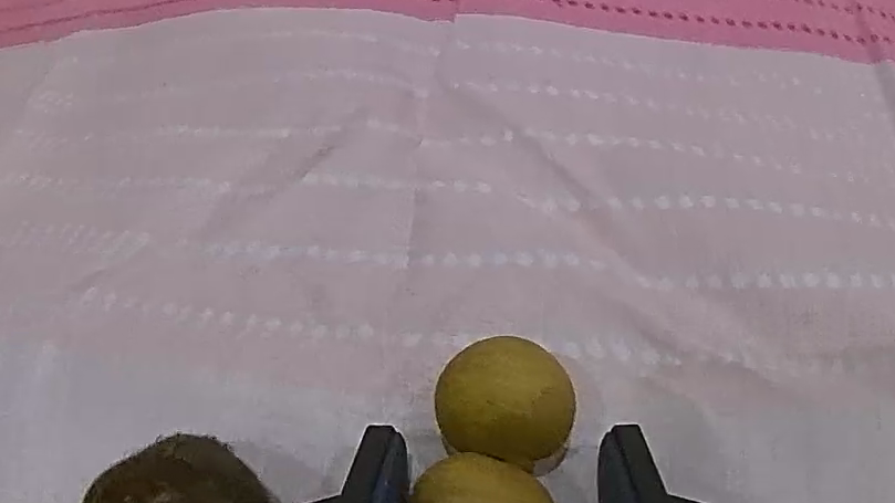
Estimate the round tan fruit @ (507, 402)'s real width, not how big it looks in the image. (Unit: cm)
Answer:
~2.6 cm
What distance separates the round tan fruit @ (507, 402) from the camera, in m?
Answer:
~0.118 m
